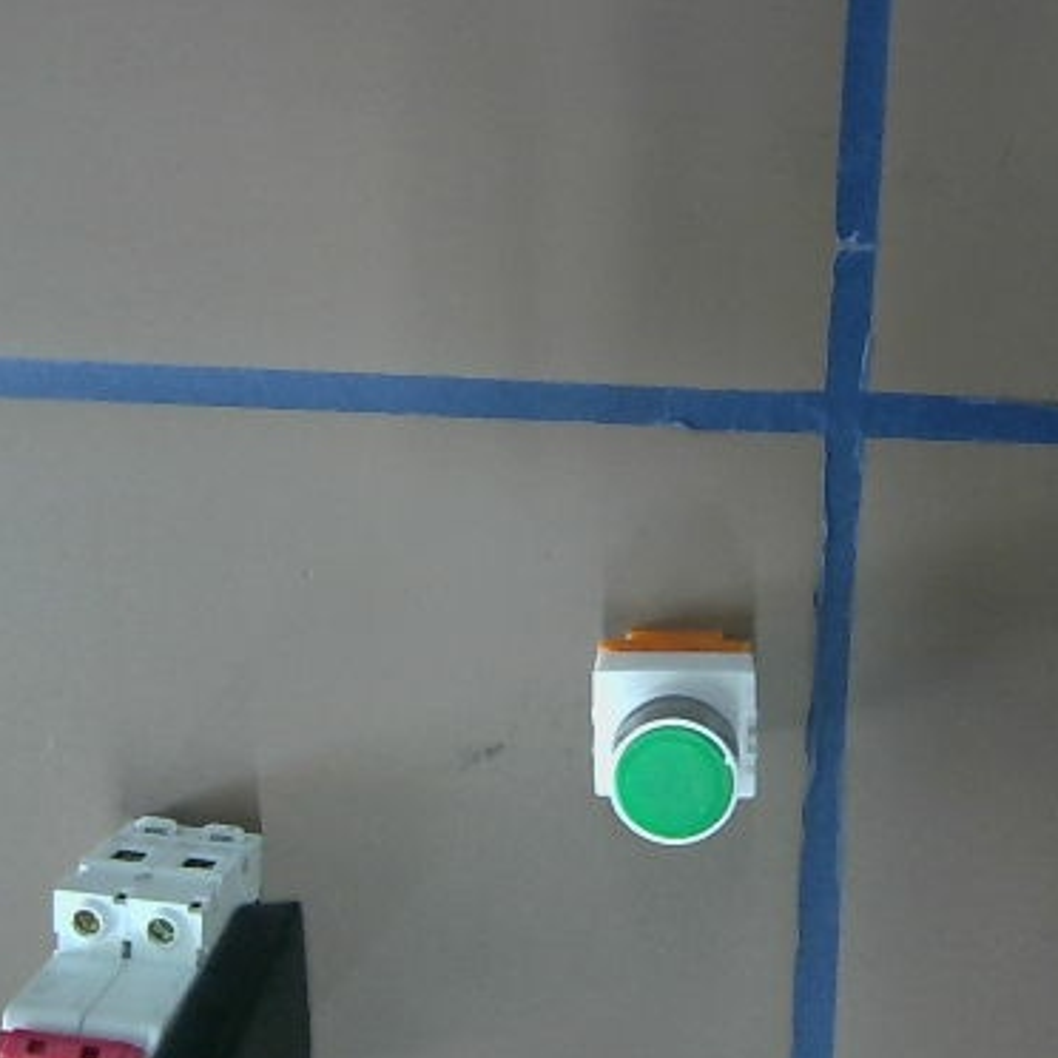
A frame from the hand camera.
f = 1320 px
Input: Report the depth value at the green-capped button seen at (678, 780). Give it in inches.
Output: 11
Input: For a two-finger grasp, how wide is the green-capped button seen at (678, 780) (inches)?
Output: 1
